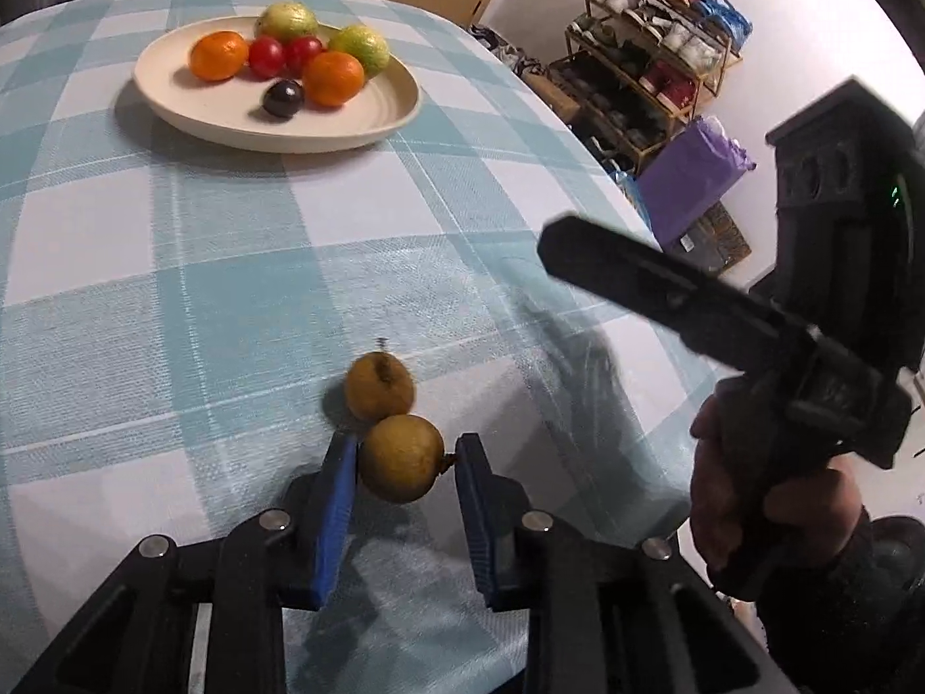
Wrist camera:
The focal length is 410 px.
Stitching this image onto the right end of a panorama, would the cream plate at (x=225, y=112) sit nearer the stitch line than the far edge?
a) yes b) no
a
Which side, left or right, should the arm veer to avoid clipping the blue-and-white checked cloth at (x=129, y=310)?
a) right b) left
a
